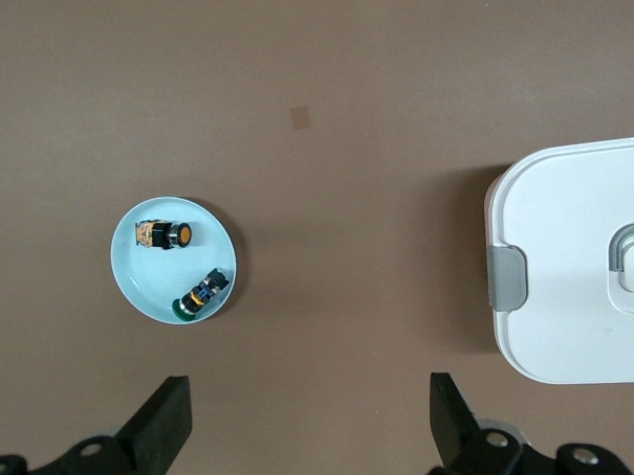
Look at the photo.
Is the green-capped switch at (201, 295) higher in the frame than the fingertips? yep
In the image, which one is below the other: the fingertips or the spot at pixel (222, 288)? the fingertips
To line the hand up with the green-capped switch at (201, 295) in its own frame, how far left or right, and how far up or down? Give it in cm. left 17.7 centimeters, down 6.3 centimeters
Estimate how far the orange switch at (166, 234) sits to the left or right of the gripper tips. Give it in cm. left 22.4 centimeters
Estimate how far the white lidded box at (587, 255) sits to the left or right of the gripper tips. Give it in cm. right 24.5 centimeters
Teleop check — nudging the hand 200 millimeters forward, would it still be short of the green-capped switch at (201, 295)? yep
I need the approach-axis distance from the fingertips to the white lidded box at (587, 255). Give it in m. 0.220 meters
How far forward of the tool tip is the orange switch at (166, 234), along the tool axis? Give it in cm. 38.7 centimeters
